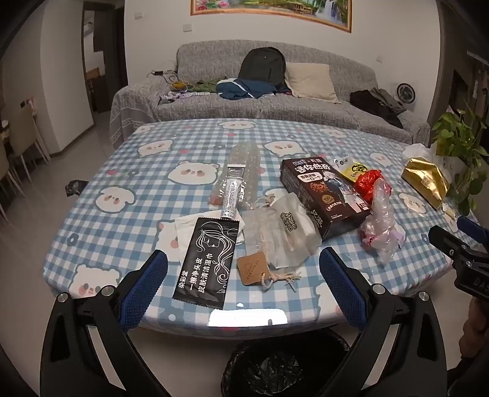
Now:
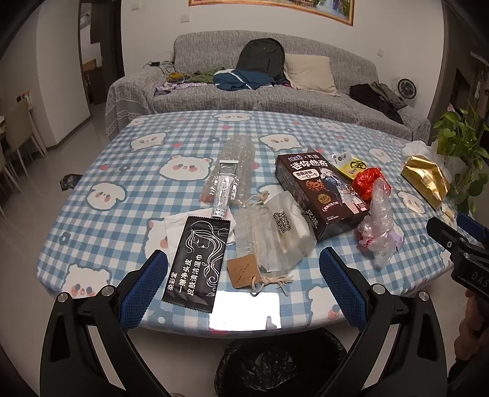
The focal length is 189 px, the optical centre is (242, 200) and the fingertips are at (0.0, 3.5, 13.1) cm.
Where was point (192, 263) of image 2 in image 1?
[203, 261]
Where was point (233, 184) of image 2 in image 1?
[241, 187]
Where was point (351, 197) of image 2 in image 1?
[353, 197]
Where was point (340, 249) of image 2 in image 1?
[344, 247]
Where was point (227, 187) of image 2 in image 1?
[236, 190]
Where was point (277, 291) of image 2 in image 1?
[286, 287]
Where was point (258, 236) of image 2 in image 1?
[266, 235]
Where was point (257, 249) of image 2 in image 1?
[265, 247]
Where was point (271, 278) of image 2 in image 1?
[280, 275]
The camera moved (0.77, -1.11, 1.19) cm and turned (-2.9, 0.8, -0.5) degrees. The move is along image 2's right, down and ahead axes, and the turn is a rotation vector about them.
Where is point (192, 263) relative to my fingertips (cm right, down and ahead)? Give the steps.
Same point in image 1: (203, 261)
Lens distortion: small
Without the rotation = (203, 261) rotated by (2.9, -0.8, 0.5) degrees = (200, 250)
Disparity in y = 250 - 263 = -13 px
Pixels from centre = 250 - 200 = 50 px
Depth = (focal length * move down - pixels from centre * move ahead) / disparity = (189 * (-1.11) - 50 * 1.19) / (-13) = (-209.79 - 59.5) / (-13) = -269.29 / (-13) = 20.7 cm
Right of the camera ≈ -5.9 cm
Down from the camera ≈ 7.4 cm
From the fingertips = (right, down, depth) - fingertips = (-5.9, 7.4, 20.7) - (0.0, 3.5, 13.1) = (-5.9, 3.9, 7.6) cm
Between the fingers? no
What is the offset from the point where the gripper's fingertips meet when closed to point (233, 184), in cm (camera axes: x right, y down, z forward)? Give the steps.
Same point in image 1: (241, 187)
Lens distortion: small
Without the rotation = (241, 187) rotated by (2.9, -0.8, 0.5) degrees = (239, 177)
Disparity in y = 177 - 184 = -7 px, too small to triangulate
Depth by eye ≈ 27.4 cm
Right of the camera = (x - centre x) * depth / focal length = (233 - 242) * 27.4 / 189 = -1.3 cm
Down from the camera = (y - centre y) * depth / focal length = (184 - 200) * 27.4 / 189 = -2.3 cm
From the fingertips = (right, down, depth) - fingertips = (-1.3, -2.3, 27.4) - (0.0, 3.5, 13.1) = (-1.3, -5.8, 14.3) cm
Between the fingers? no
